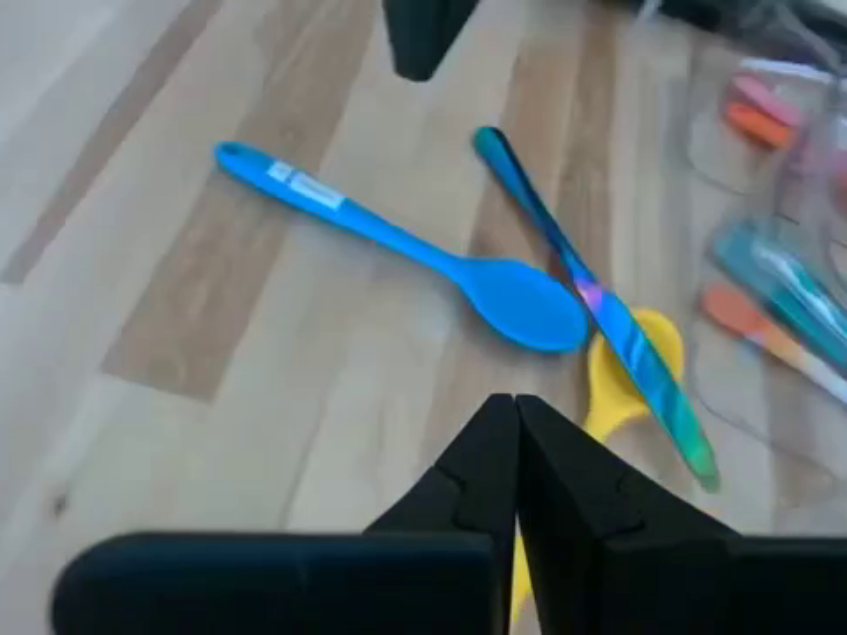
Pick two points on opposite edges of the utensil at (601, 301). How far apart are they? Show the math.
Physical size ≈ 22.4 cm
Edges: (485, 127), (717, 475)
Size in pixels = sqrt((717 - 485)^2 + (475 - 127)^2) = 418 px
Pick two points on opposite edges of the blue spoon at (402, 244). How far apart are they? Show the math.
Physical size ≈ 20.1 cm
Edges: (215, 151), (585, 335)
Size in pixels = sqrt((585 - 215)^2 + (335 - 151)^2) = 413 px
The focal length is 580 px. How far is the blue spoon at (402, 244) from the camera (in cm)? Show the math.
Distance = focal length * physical size / size in pixels = 580 * 20.1 / 413 = 28.2 cm
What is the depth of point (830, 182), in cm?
39.5
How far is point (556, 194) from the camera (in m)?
0.337
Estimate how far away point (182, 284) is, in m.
0.253
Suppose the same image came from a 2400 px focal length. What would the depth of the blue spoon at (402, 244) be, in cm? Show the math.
Distance = focal length * physical size / size in pixels = 2400 * 20.1 / 413 = 116.8 cm
